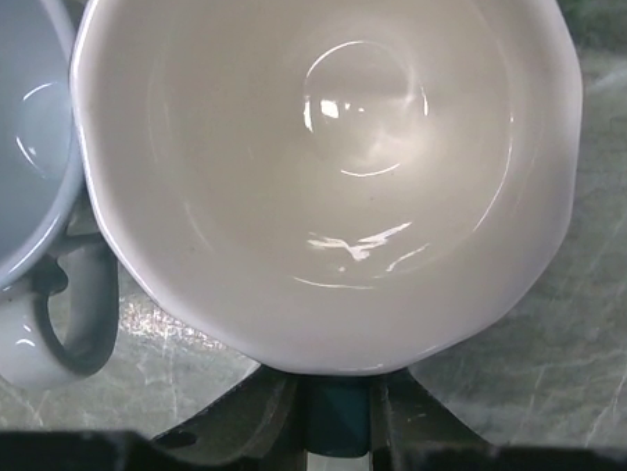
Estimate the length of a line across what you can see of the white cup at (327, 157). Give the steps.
Real span ≈ 8.2 cm
Opposite edges: (85, 157), (576, 157)
Span in the image = 576 − 85 = 491 px
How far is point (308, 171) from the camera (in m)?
0.111
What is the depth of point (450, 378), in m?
0.213
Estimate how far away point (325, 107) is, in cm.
11.1
